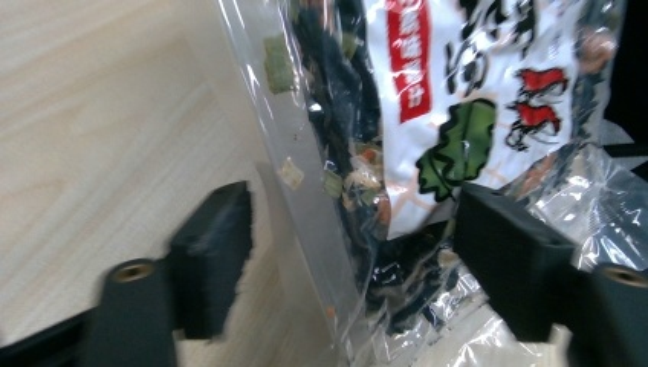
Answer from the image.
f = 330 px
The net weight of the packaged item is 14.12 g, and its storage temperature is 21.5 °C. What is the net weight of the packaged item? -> The net weight of the packaged item is 14.12 g.
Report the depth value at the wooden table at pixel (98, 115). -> The depth is 14.0 cm.
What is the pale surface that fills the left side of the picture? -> A light wood-grain tabletop
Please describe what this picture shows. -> A clear plastic package containing dark dried pieces and small colourful bits, with a white label bearing red and green designs, lies on a pale wood-grain surface between two black gripper fingers.
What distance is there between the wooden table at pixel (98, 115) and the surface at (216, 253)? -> 11.4 cm or so.
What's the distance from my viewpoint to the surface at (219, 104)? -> Maybe 16.3 cm.
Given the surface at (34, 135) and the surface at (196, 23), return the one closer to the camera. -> The nearer one is the surface at (34, 135).
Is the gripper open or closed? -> Open
